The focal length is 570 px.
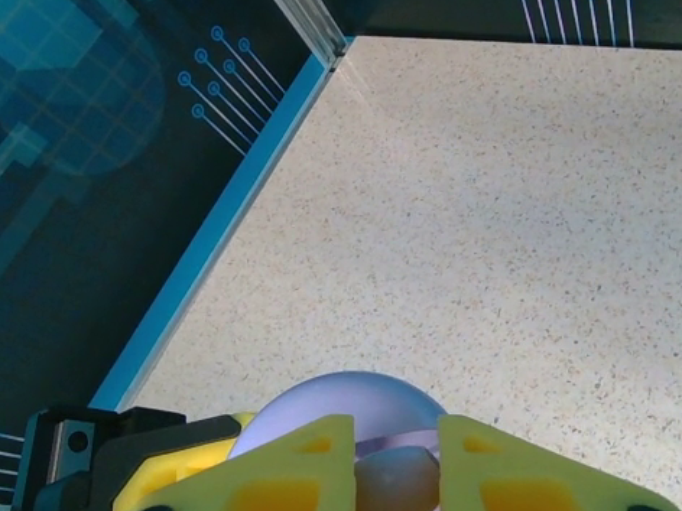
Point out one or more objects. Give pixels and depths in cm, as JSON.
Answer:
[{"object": "worktop", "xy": [575, 246], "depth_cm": 49.2}, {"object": "earbud", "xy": [395, 481], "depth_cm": 8.7}]

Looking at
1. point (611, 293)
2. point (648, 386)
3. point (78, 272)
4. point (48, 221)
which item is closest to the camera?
point (648, 386)

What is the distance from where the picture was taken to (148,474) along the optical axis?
138 millimetres

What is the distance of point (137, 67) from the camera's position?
2.148 ft

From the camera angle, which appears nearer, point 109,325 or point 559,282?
point 559,282

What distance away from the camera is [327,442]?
0.083 metres

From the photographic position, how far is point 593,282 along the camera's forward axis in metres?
0.470

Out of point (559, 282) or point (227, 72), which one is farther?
point (227, 72)

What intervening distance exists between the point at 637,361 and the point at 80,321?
0.595 meters

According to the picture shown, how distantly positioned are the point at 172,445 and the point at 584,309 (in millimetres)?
406

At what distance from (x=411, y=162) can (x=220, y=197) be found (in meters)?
0.284

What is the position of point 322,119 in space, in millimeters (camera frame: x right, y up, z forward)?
(-23, 180, 742)

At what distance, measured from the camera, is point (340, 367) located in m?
0.557

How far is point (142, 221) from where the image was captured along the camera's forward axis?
712 millimetres

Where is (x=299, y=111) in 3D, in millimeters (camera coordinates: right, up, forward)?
(-56, 199, 784)

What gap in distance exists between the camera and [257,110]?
0.795m

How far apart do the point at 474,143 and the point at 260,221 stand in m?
0.277

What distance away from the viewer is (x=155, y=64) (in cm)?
66.8
